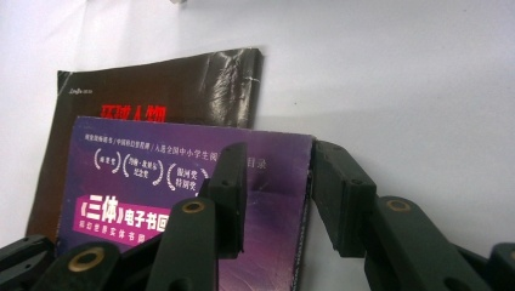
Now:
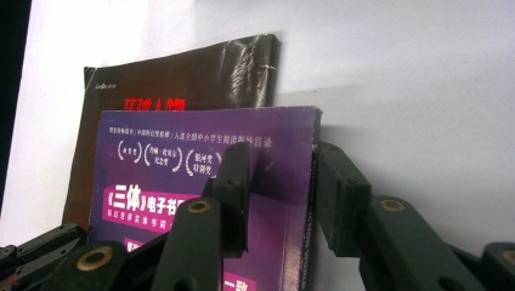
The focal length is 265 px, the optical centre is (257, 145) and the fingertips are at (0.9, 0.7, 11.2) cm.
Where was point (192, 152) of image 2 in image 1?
[174, 166]
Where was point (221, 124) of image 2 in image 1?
[207, 139]
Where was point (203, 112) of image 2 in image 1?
[187, 125]
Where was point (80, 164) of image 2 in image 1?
[49, 171]
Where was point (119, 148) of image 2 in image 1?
[96, 156]
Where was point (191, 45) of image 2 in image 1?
[173, 54]
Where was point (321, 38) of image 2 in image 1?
[302, 53]
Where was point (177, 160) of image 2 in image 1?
[158, 173]
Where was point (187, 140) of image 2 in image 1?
[169, 153]
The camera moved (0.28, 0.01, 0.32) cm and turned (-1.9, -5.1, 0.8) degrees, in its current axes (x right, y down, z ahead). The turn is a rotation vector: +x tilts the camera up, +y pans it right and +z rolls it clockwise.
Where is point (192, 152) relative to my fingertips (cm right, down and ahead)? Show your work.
In image 1: (174, 166)
Lens distortion: small
With the camera's turn undone = (174, 166) rotated by (1.9, 5.1, -0.8) degrees = (200, 158)
Disparity in x = 200 − 192 = 8 px, too small to triangulate
Estimated depth ≈ 13.1 cm
Right of the camera = (x − centre x) × depth / focal length = (192 − 257) × 13.1 / 265 = -3.2 cm
Down from the camera = (y − centre y) × depth / focal length = (152 − 145) × 13.1 / 265 = 0.3 cm
Offset = (right, down, depth) − fingertips = (-3.2, 0.3, 13.1) − (0.9, 0.7, 11.2) = (-4.1, -0.4, 1.9) cm
Would closing now pinch that exact spot? no
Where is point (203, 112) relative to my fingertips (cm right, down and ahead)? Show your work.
In image 1: (187, 125)
Lens distortion: small
With the camera's turn undone = (187, 125) rotated by (1.9, 5.1, -0.8) degrees = (211, 117)
Disparity in x = 211 − 203 = 8 px, too small to triangulate
Estimated depth ≈ 12.5 cm
Right of the camera = (x − centre x) × depth / focal length = (203 − 257) × 12.5 / 265 = -2.5 cm
Down from the camera = (y − centre y) × depth / focal length = (112 − 145) × 12.5 / 265 = -1.6 cm
Offset = (right, down, depth) − fingertips = (-2.5, -1.6, 12.5) − (0.9, 0.7, 11.2) = (-3.4, -2.3, 1.3) cm
Would closing now pinch that exact spot? no
